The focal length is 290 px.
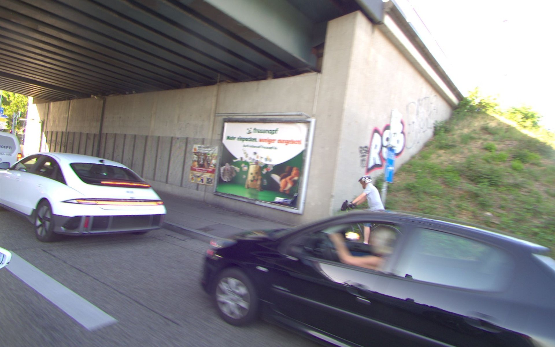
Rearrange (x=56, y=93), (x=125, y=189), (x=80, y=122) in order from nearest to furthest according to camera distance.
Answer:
1. (x=125, y=189)
2. (x=80, y=122)
3. (x=56, y=93)

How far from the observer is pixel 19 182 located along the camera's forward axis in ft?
18.0

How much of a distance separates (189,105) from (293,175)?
20.2 feet

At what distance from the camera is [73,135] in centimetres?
1893

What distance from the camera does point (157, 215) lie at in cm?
547

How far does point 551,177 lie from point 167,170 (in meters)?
14.1

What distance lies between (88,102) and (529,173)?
73.6 ft

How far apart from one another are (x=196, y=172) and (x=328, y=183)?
5.79 meters

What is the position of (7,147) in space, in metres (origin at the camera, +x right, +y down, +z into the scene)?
(-8.94, -1.07, 9.42)

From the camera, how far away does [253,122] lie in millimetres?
9671

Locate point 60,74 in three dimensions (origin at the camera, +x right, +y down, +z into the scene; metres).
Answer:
(-11.05, -5.22, 14.45)

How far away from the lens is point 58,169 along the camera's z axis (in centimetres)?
512

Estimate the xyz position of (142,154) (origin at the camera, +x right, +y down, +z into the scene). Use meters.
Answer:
(-6.66, -1.25, 13.94)

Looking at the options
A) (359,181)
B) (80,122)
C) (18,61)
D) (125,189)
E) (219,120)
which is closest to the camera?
(125,189)

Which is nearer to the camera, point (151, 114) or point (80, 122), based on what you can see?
point (151, 114)

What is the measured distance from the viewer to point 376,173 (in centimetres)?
972

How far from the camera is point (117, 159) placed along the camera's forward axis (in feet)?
50.3

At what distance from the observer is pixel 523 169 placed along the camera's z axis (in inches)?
379

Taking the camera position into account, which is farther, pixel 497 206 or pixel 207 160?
pixel 207 160

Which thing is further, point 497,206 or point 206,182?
point 206,182

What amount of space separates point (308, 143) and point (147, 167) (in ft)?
29.5

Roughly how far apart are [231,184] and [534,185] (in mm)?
9683

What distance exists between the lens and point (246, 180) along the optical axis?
9.73 meters
